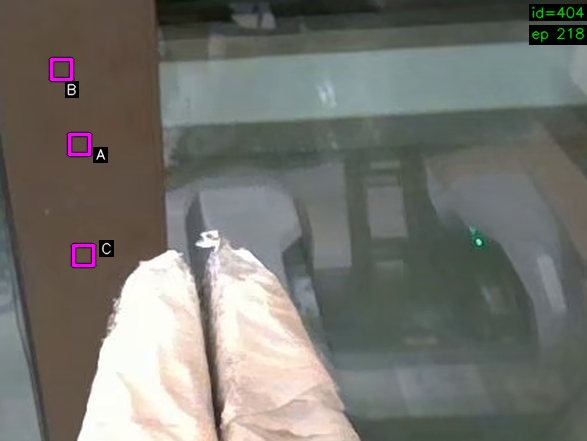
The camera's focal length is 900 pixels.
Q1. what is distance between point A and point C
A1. Somewhere around 6.2 centimeters.

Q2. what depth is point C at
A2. 44.6 centimeters.

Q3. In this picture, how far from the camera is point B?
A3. Roughly 39.4 centimeters from the viewpoint.

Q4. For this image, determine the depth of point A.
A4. It's roughly 41.6 centimeters from the lens.

